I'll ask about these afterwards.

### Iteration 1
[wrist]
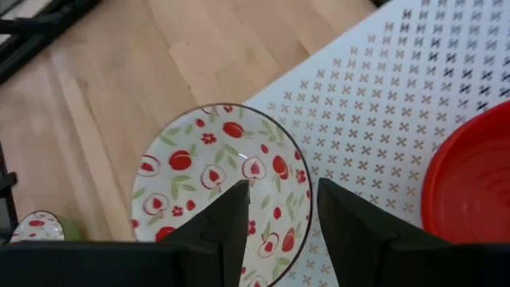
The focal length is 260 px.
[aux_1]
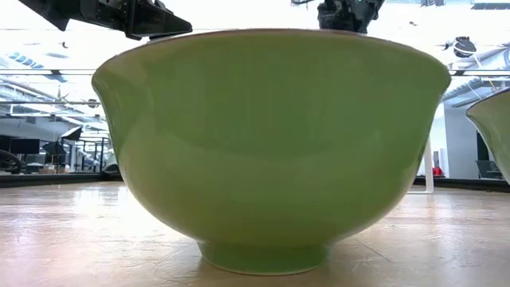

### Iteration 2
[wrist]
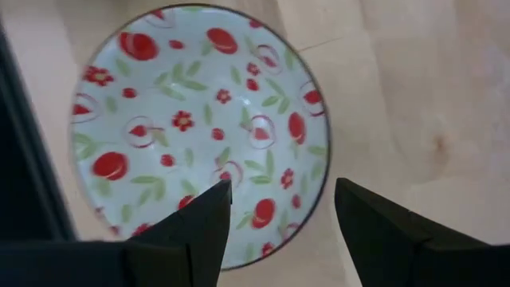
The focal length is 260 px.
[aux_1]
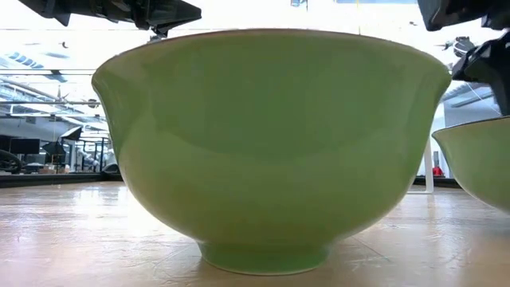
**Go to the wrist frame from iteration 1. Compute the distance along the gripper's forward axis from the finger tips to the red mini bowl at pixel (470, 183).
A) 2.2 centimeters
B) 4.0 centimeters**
B

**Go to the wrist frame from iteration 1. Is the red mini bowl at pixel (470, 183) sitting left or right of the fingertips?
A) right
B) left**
A

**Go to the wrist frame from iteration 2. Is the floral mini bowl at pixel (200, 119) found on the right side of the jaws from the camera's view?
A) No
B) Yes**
A

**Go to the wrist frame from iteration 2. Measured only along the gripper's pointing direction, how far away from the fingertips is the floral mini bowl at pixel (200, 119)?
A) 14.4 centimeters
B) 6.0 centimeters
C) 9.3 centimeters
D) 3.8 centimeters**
B

